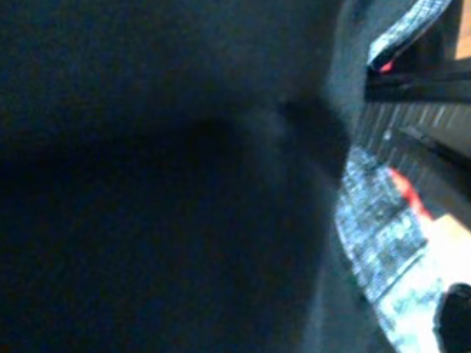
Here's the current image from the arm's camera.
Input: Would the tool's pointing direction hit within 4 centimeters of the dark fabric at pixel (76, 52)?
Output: No.
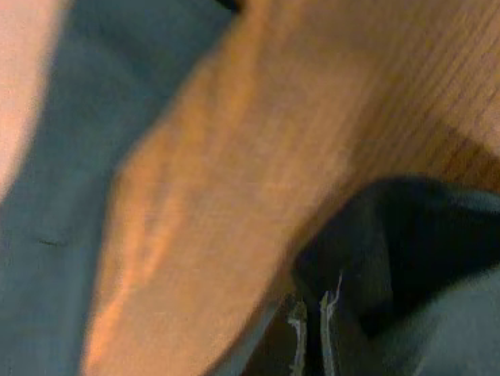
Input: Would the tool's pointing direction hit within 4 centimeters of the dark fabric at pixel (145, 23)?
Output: No.
